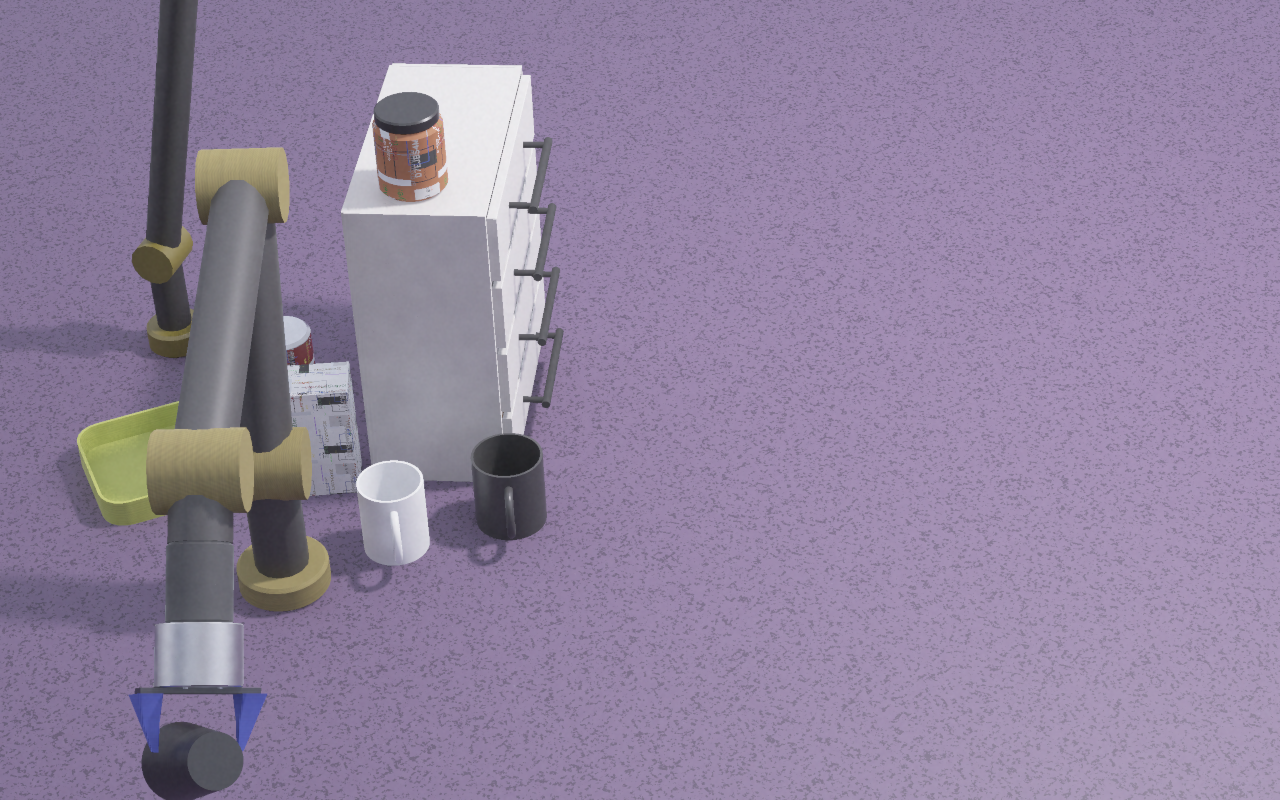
The real-world width of the mug at 509,486 is close to 0.3 feet.
Of the cup at 191,762 and the jar, the one farther from the camera is the jar.
The longest measurement of the jar is around 0.4 feet.
